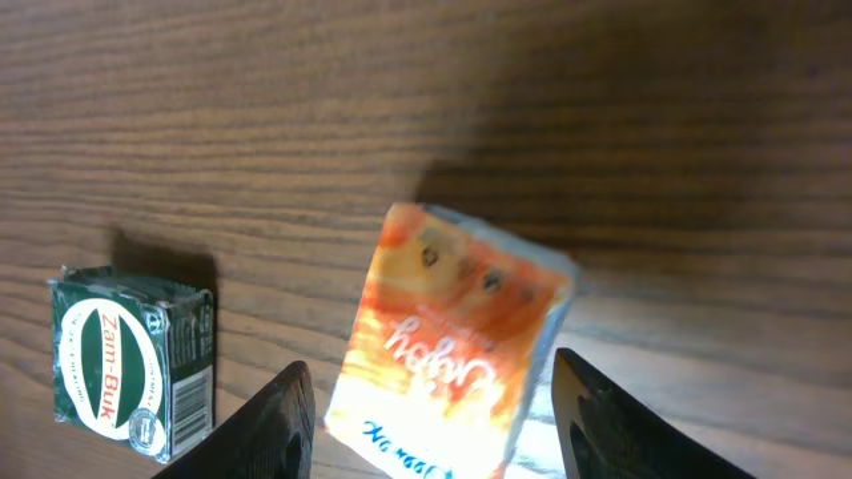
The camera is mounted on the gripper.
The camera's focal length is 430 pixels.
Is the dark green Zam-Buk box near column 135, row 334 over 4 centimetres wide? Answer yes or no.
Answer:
yes
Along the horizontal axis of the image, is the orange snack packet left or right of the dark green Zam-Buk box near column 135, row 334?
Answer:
right
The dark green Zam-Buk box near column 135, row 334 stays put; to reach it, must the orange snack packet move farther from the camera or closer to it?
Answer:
farther
